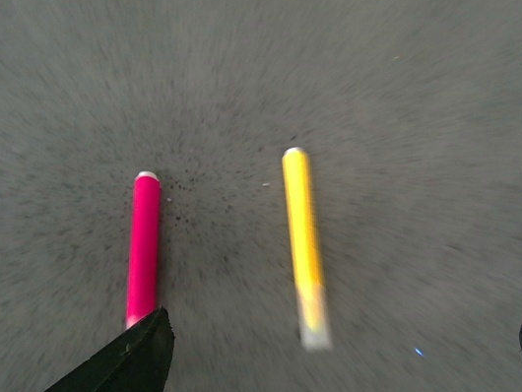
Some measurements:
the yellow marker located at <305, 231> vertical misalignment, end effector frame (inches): down by 2.7
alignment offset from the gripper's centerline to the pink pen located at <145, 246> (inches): left by 4.3 and down by 2.8
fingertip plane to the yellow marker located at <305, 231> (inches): 6.4
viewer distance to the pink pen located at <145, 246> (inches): 10.5
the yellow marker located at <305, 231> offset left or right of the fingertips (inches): left by 0.4
